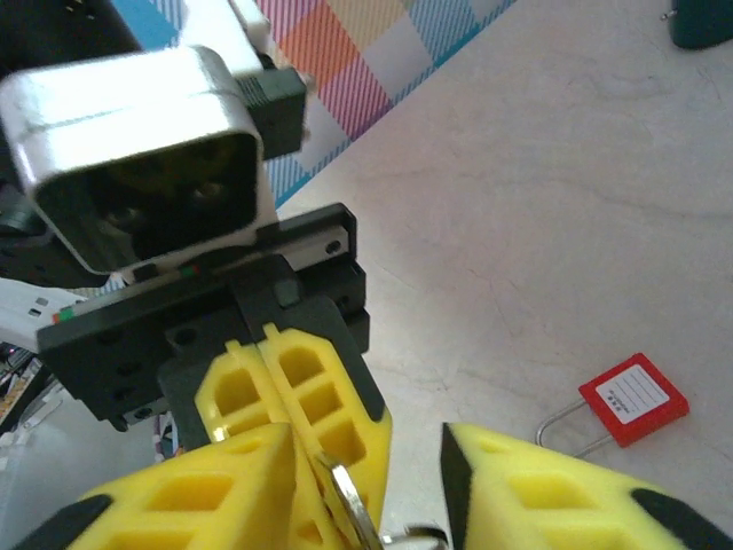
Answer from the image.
Q1. depth of the surface at column 573, row 516
In inches, please.
A1. 2.3

Q2. what's the real distance the surface at column 111, row 183 to the red padlock at column 624, row 399
In inches, please.
A2. 11.5

Q3. quick q: the surface at column 63, row 303 farther from cam than the surface at column 687, row 337? Answer yes or no.
A3. yes

Q4. Answer this for the image: the surface at column 272, row 219 closer to the camera than the red padlock at column 624, row 399? Answer yes or no.
A4. yes

